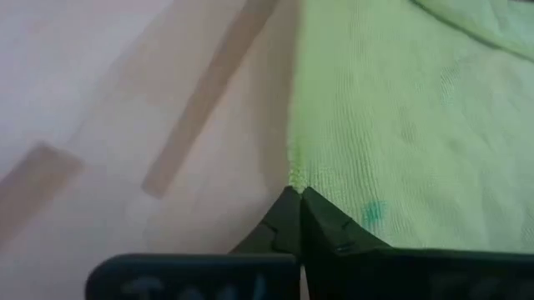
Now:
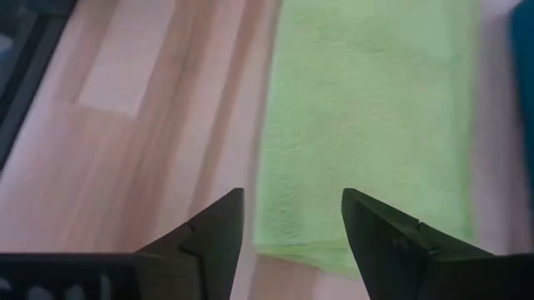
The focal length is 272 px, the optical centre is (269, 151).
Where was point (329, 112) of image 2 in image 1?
out of view
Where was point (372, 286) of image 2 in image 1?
on the gripper
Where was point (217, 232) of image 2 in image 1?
on the gripper
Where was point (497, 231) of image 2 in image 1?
out of view
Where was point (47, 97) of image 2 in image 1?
out of view
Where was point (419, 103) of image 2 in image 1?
out of view
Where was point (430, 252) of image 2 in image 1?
on the gripper
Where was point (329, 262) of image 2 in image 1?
out of view
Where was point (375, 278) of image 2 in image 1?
on the gripper
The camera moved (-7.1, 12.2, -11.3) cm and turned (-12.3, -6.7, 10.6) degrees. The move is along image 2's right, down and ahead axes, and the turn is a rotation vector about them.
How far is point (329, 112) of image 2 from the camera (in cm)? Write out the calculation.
Same point in image 1: out of view, so can't triangulate
Depth by eye ≈ 18.3 cm
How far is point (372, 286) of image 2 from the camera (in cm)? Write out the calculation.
Same point in image 1: it moves with the camera, so can't triangulate
Depth by eye ≈ 8.3 cm
